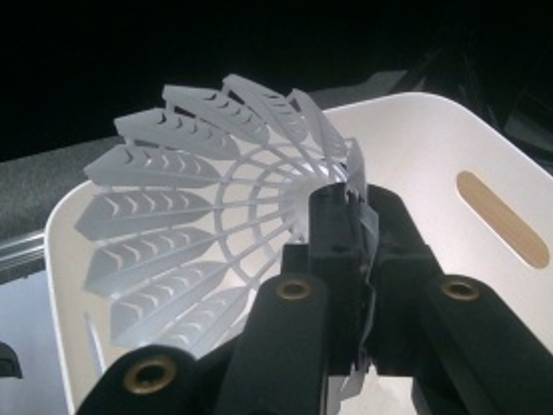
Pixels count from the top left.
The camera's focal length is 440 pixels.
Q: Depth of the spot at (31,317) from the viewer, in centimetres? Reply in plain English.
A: Relative to the camera, the spot at (31,317) sits at a depth of 33.7cm.
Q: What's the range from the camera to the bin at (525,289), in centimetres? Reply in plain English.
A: Looking through the camera, the bin at (525,289) is about 27.0cm away.
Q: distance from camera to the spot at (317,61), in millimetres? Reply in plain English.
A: The z-distance from the camera to the spot at (317,61) is 1326mm.
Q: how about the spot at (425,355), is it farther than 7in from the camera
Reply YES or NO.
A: NO
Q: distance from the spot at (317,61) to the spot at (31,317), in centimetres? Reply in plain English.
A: The distance separating the spot at (317,61) and the spot at (31,317) is roughly 116.5cm.
